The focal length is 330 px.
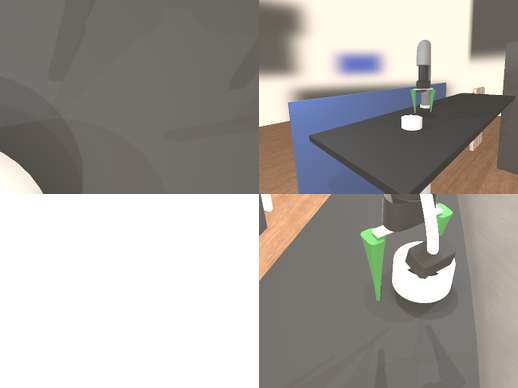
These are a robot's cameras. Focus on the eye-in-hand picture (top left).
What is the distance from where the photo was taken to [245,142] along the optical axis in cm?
16.5

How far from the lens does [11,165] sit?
0.530 feet

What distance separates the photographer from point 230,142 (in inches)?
6.50

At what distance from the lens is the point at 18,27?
0.514 feet

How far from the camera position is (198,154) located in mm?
166

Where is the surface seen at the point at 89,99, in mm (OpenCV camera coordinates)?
(-20, 1, 162)

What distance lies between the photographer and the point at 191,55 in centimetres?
15.8

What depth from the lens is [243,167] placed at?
0.548ft

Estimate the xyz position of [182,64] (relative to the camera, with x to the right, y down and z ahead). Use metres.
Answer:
(0.026, -0.016, 0.159)

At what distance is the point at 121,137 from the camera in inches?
6.49

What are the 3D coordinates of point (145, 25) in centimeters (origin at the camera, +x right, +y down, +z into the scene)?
(0.8, -3.4, 15.6)

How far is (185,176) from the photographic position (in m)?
0.168
